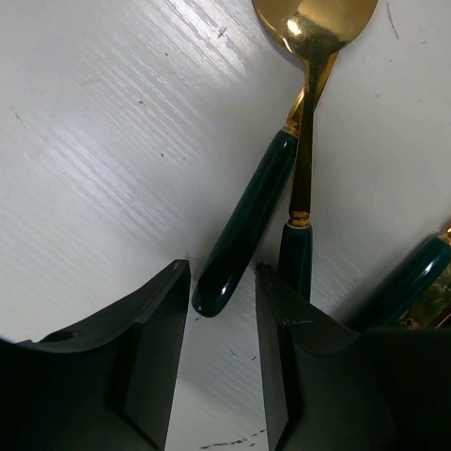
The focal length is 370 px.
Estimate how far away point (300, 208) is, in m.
0.139
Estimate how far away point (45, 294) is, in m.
0.164
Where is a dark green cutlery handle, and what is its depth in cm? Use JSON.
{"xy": [248, 221], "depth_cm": 13.9}
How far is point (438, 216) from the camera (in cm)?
14.1
